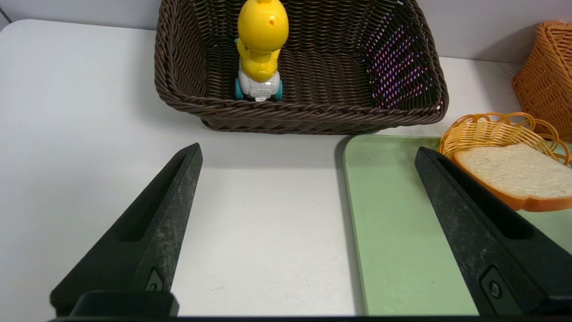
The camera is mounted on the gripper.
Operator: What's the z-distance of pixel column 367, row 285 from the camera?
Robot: 12.0 inches
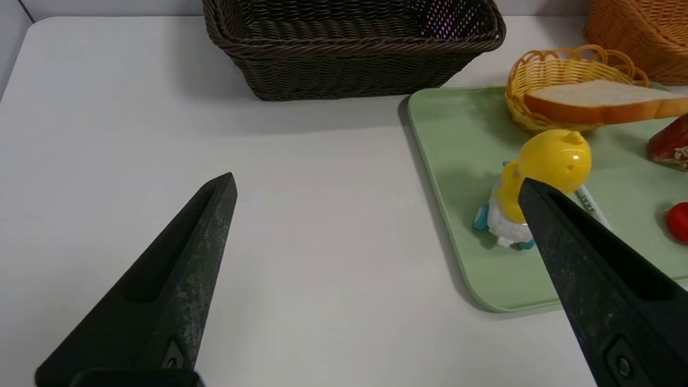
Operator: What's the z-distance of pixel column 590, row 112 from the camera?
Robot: 14.1 inches
